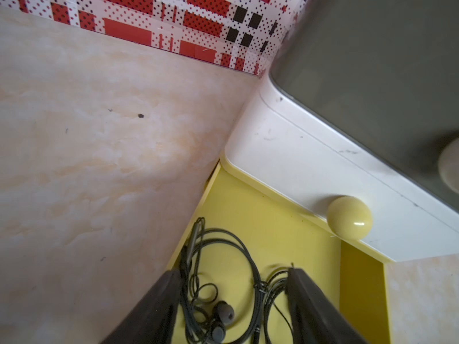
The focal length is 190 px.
1. Which half of the picture (right or left) would you mask so that the yellow knob stays visible?
left
2. Which way should the gripper move sideways to back away from the yellow knob, right or left, from the camera's view?
left
